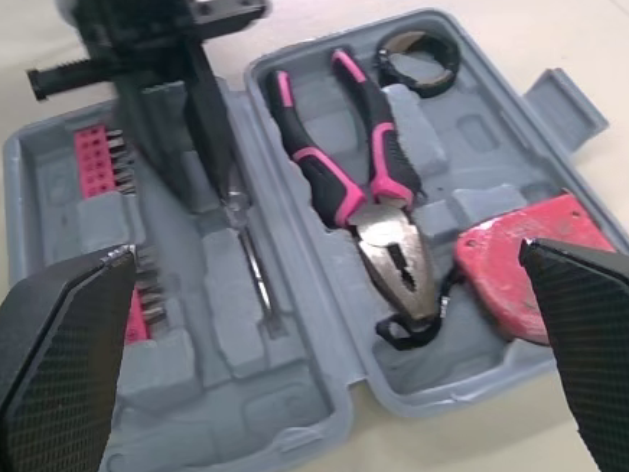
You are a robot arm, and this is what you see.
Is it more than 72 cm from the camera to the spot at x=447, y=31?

no

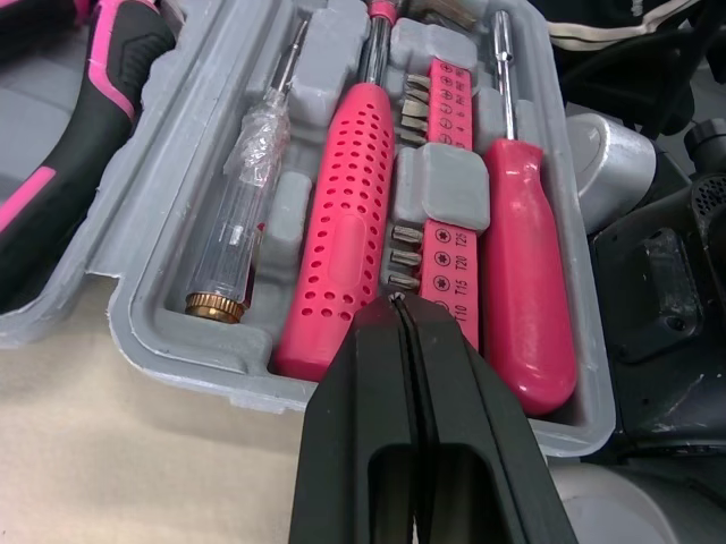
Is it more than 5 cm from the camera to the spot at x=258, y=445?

yes

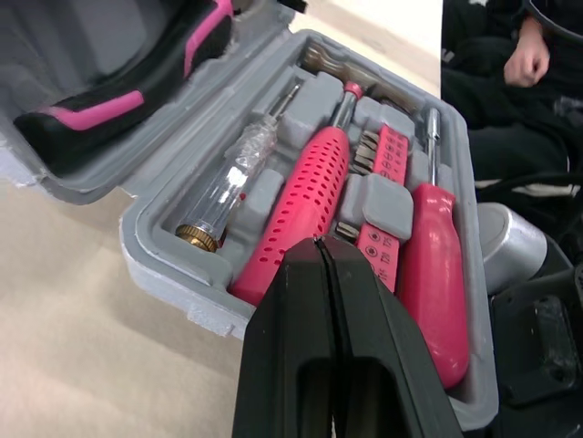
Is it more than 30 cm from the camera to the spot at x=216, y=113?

no

